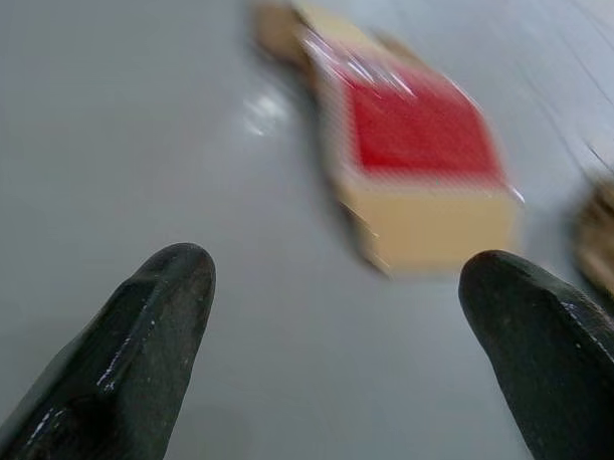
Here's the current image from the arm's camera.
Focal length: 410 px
Say whether point <248, 213> is located less than 6.2 centimeters from the camera that shot this.
[A] Yes [B] No
Answer: B
Does point <430, 60> appear closer to the camera than point <290, 380> in this picture?
[A] Yes [B] No
Answer: B
Point <430, 60> from point <577, 126>, distance?
[A] 12.3 centimeters [B] 22.8 centimeters
Answer: A
Between point <279, 218> and point <401, 16>, which is further from where the shot was taken?
[A] point <401, 16> [B] point <279, 218>
Answer: A
